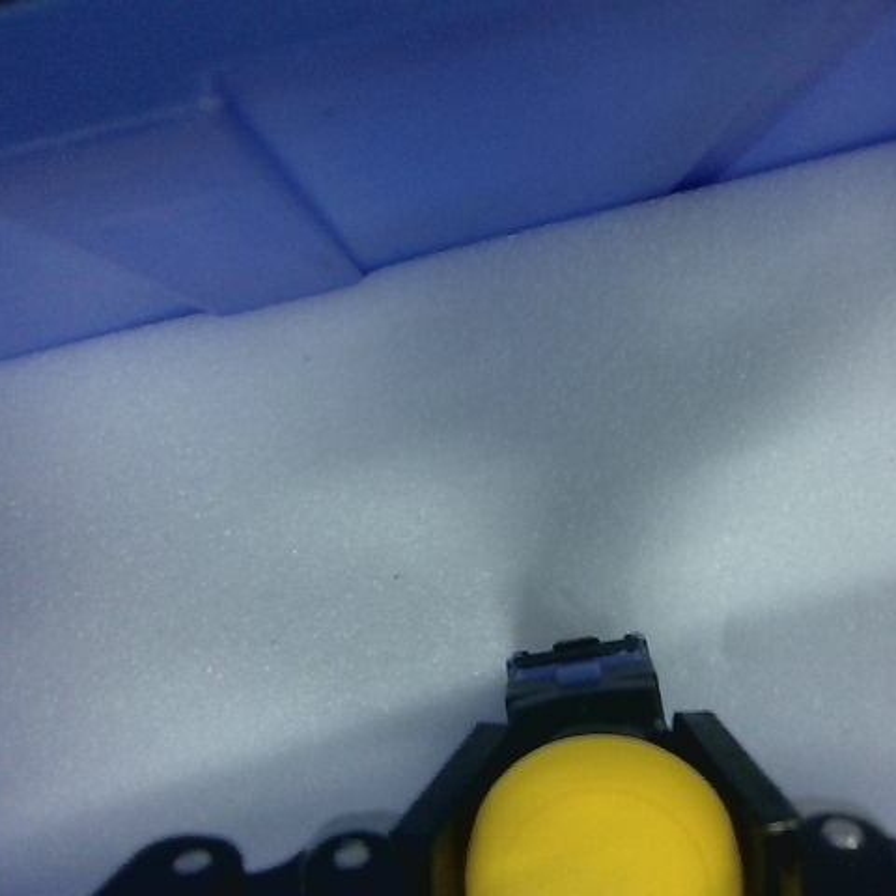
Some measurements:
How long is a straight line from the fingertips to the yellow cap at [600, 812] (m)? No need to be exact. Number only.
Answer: 0.04
